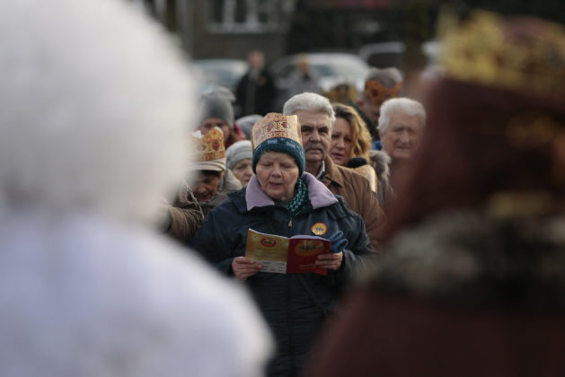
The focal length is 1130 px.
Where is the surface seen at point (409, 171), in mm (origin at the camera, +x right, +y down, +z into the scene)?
(240, -31, 2133)

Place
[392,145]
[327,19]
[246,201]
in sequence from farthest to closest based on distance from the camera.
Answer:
[327,19], [392,145], [246,201]

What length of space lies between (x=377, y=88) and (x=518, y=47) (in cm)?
856

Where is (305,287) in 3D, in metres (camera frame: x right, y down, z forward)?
(0.12, 0.49, 5.59)

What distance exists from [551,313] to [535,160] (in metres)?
0.27

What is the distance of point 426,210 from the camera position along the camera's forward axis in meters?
2.04

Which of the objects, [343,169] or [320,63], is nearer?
[343,169]

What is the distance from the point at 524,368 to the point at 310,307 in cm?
369

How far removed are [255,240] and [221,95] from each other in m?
4.14

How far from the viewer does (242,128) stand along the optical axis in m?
10.1

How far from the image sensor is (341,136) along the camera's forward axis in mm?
7988

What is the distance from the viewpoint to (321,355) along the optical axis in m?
2.19

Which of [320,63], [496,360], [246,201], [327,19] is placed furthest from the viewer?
[327,19]

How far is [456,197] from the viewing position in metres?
2.00

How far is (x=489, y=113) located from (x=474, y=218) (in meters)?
0.19

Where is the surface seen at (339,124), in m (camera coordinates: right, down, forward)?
(0.41, -0.46, 8.03)

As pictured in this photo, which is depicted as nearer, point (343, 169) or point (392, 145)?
point (343, 169)

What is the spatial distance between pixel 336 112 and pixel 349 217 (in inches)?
91.6

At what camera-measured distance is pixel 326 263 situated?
5.53 m

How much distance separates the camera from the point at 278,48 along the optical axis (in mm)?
44844

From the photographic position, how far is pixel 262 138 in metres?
6.07

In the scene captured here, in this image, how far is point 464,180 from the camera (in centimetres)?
200

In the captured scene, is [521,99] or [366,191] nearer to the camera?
[521,99]
